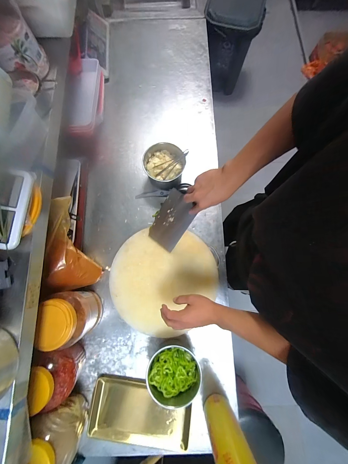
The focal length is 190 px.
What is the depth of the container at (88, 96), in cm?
74.5
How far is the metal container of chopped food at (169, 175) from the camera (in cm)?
72.1
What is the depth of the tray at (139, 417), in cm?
63.1
